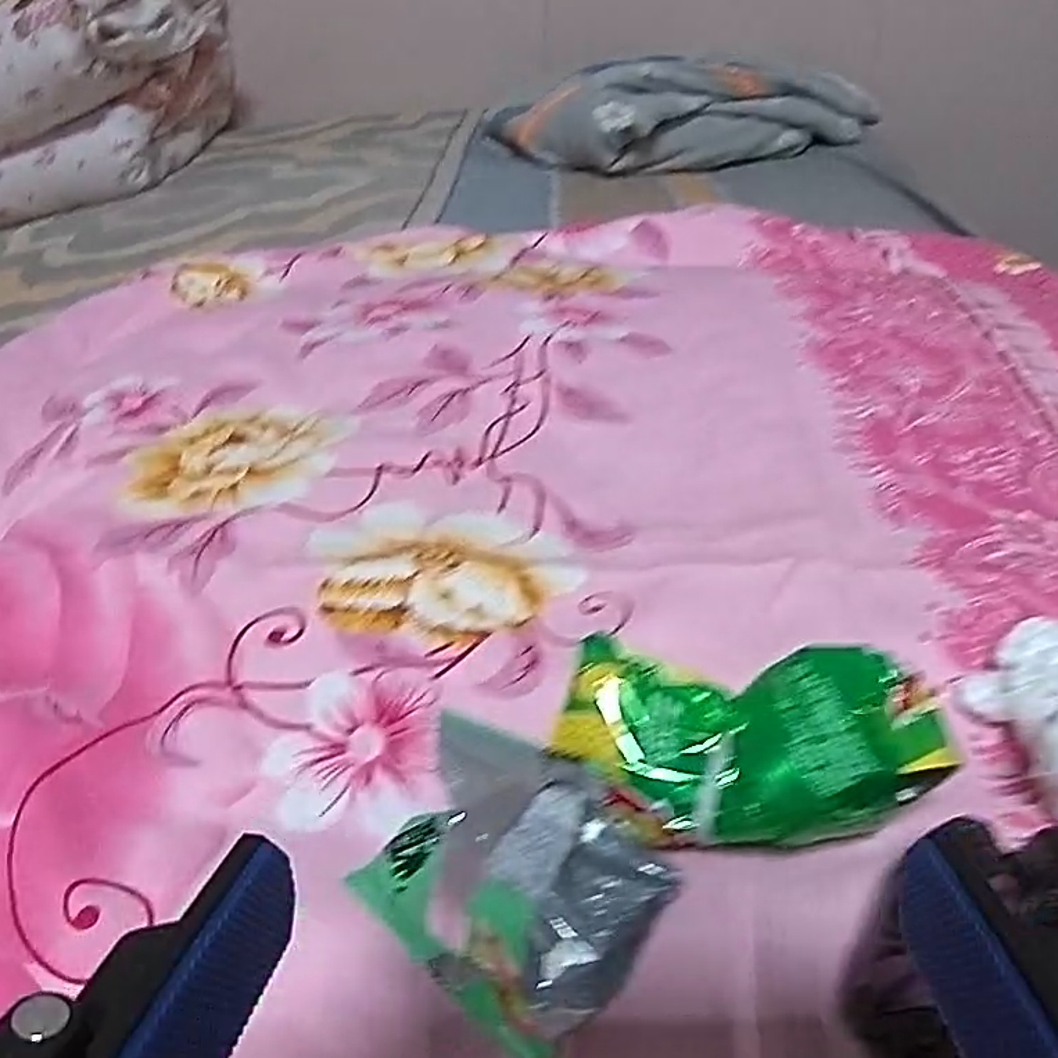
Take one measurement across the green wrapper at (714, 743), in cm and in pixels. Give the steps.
Actual span ≈ 10.7 cm
Opposite edges: (552, 737), (954, 752)
Span in the image = sqrt((954 - 552)^2 + (752 - 737)^2) = 402 px
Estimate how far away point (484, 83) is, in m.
1.338
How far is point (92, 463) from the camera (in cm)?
36.2
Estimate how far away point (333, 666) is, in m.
0.274
